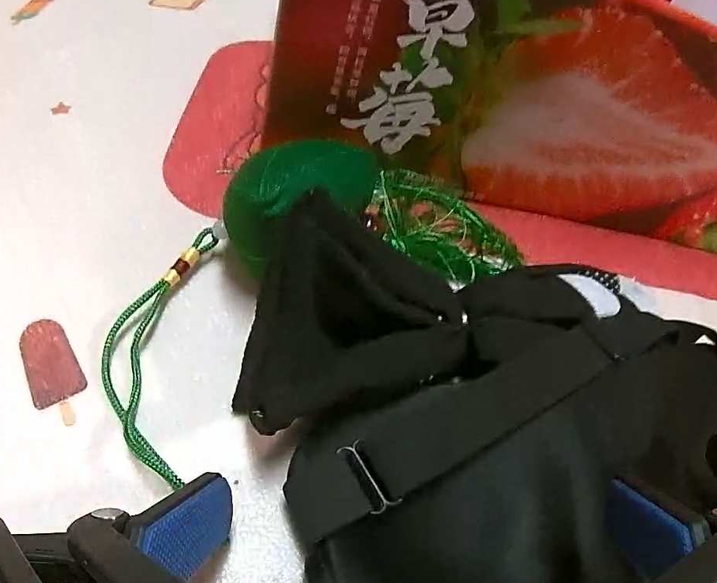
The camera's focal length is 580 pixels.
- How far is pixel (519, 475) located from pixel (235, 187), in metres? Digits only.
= 0.131
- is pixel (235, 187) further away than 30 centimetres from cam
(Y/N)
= N.
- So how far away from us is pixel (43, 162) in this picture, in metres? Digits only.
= 0.246
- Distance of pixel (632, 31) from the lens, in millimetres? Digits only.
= 205
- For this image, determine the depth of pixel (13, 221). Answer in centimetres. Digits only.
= 22.0
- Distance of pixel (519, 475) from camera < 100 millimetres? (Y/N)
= N.
